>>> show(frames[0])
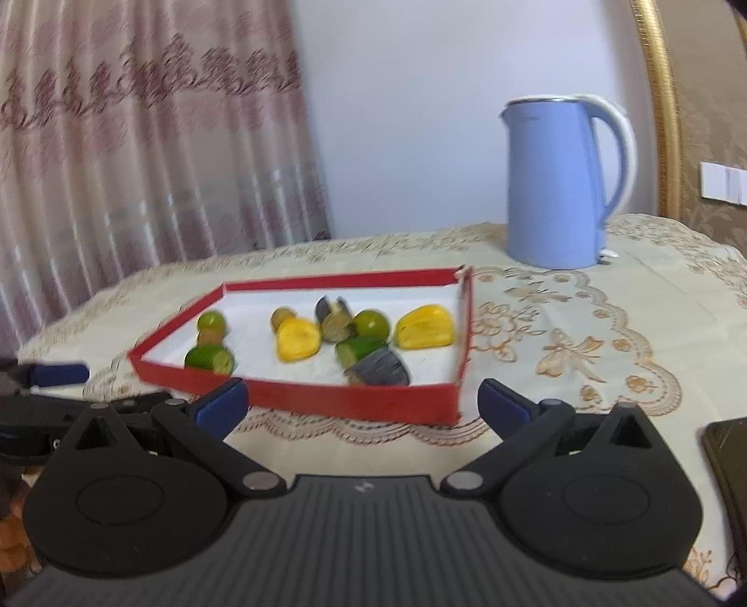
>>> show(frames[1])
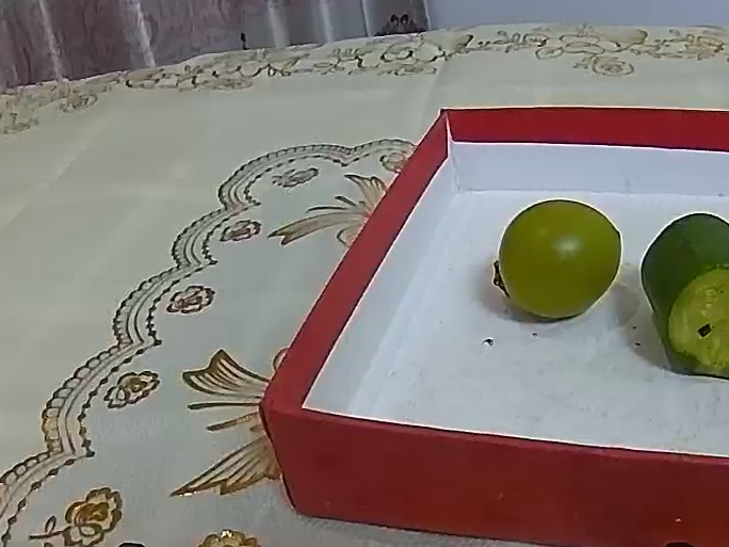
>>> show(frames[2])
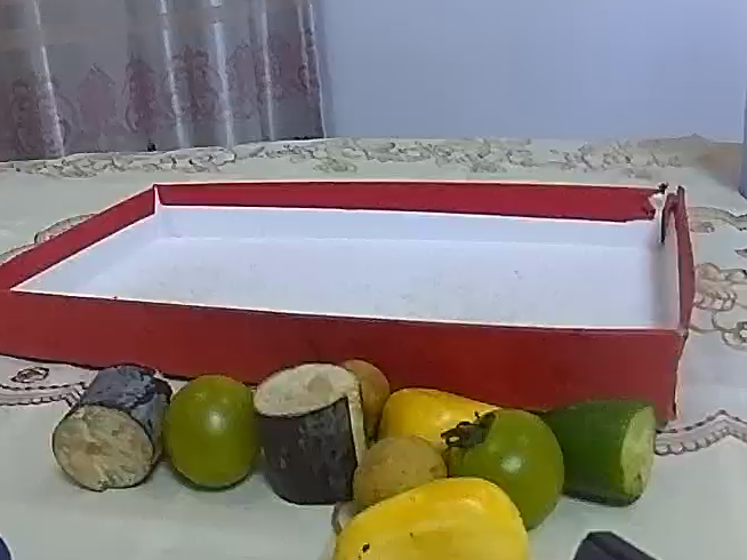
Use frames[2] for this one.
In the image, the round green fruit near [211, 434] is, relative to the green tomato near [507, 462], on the left.
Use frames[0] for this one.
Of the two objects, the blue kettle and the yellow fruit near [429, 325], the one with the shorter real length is the yellow fruit.
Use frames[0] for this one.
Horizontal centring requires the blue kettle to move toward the left.
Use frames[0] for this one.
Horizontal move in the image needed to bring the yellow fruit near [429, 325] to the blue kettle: right.
